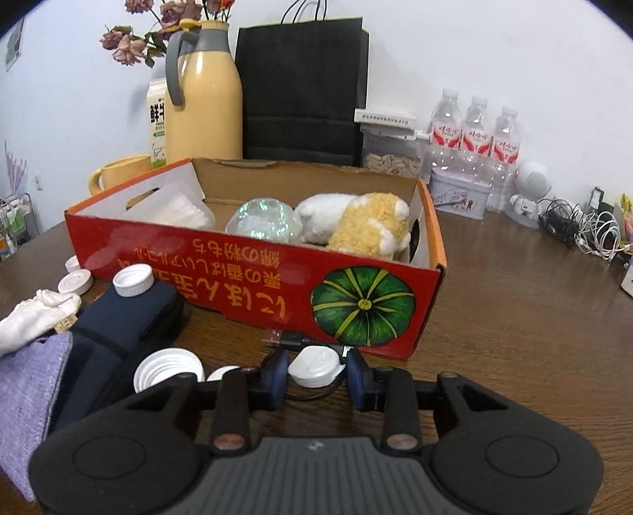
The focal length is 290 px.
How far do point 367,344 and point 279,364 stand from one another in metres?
0.078

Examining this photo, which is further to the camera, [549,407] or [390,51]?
[390,51]

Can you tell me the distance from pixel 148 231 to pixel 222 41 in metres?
0.393

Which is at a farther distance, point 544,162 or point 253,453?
point 544,162

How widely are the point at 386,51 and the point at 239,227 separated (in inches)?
20.13

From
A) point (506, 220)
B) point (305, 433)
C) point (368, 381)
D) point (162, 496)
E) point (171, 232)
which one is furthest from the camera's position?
point (506, 220)

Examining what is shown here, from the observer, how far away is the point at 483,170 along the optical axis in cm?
46.2

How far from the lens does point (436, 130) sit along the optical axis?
0.457 m

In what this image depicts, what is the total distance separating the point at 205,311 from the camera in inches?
8.14

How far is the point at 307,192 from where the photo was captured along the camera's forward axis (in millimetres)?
362

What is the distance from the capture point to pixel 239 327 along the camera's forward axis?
197mm

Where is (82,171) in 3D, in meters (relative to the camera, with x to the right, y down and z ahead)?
(-0.914, -0.446, 0.808)

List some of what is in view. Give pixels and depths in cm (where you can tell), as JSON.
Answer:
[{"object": "black cable", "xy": [290, 338]}, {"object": "bench", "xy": [514, 317], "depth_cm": 22.5}, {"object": "red box", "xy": [253, 273], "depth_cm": 16.9}, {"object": "flat white cap", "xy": [315, 367], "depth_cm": 15.2}]

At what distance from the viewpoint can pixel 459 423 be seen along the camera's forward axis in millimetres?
61

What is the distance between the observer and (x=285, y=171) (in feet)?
1.160

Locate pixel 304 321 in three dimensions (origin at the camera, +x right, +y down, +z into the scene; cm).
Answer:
(-0.8, 2.2, 18.1)

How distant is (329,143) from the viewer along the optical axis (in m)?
0.467

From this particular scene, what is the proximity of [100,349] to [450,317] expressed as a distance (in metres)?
0.248
